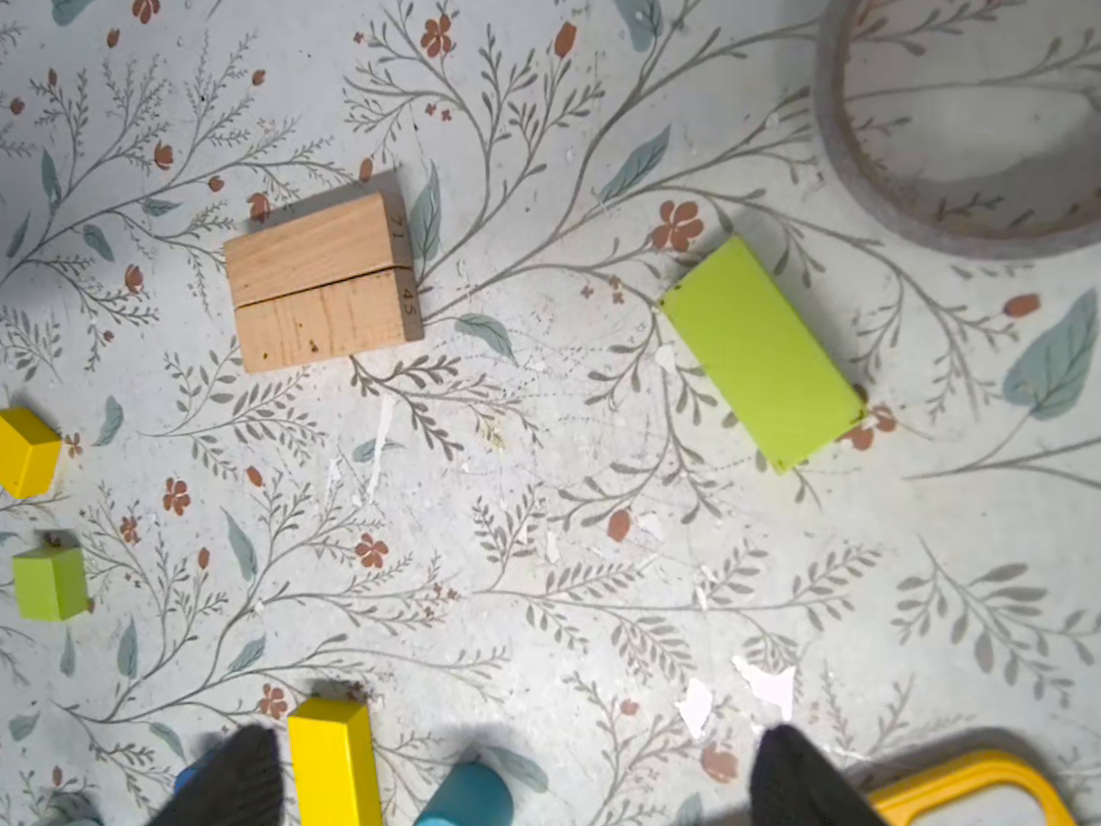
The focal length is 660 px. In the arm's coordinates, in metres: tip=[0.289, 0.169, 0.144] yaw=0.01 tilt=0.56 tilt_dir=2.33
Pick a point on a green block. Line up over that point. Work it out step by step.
Green block: pixel (779, 380)
Spot straight below the gripper: (673, 520)
Offset right in the image ≈ 0.032 m
Offset up in the image ≈ 0.045 m
Image right, in the arm's axes = (cos(yaw), sin(yaw)) = (cos(0.01), sin(0.01)) = (1.000, 0.010)
Image up, in the arm's axes = (-sin(yaw), cos(yaw)) = (-0.010, 1.000)
Move = offset right × image right + offset up × image up = 0.032 × (1.000, 0.010) + 0.045 × (-0.010, 1.000) = (0.032, 0.045) m
New position = tip + move = (0.289, 0.169) + (0.032, 0.045) = (0.321, 0.214) m
Distance to move = √(0.032² + 0.045²) = 0.055 m
Already lined up (within 0.02 m)? 0.055 ≥ 0.02, so no
